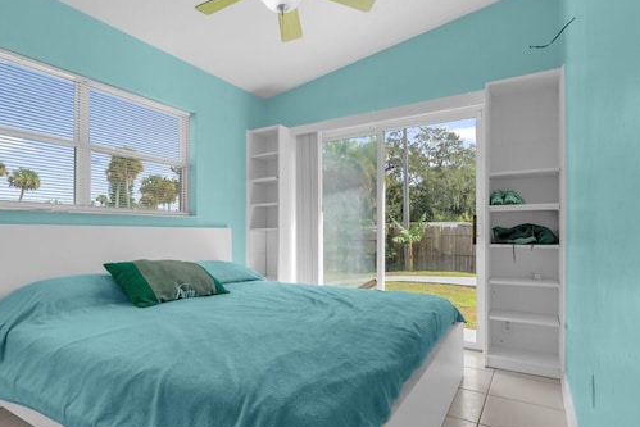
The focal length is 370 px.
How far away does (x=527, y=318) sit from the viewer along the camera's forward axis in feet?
9.75

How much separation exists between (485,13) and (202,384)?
373 centimetres

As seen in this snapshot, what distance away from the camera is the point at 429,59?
3667 millimetres

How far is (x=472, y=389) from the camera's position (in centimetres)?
260

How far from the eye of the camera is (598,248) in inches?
58.0

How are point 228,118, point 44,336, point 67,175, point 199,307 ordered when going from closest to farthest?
point 44,336 < point 199,307 < point 67,175 < point 228,118

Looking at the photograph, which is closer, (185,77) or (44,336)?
(44,336)

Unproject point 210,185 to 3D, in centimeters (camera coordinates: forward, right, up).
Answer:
(385, -114, 29)

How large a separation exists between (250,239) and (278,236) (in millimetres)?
359

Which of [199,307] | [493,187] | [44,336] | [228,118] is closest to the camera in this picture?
[44,336]

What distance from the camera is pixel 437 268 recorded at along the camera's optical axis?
3.90m

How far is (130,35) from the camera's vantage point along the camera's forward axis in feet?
10.1

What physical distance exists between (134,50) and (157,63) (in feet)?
0.77

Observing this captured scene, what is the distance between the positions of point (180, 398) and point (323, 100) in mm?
3712

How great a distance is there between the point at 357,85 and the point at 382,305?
8.77 ft

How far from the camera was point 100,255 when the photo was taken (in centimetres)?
271

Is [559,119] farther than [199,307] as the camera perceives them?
Yes

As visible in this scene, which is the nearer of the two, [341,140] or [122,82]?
[122,82]

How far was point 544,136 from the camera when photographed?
3.20 meters

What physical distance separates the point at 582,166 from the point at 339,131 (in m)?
2.76

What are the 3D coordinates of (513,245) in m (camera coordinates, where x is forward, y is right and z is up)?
(3.01, 1.50, -0.25)

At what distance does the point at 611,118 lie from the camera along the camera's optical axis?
1245 millimetres

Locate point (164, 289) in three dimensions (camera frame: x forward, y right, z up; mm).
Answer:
(2409, -1035, -504)
